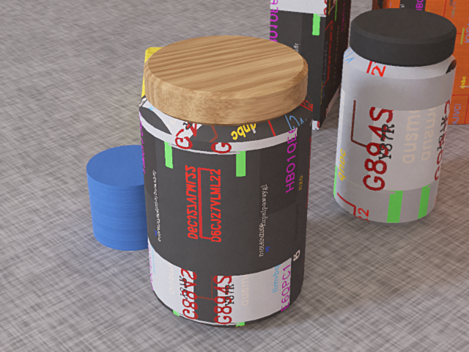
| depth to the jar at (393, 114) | 15.7 inches. |
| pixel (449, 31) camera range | 15.5 inches. |
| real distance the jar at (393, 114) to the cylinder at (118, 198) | 6.0 inches. |
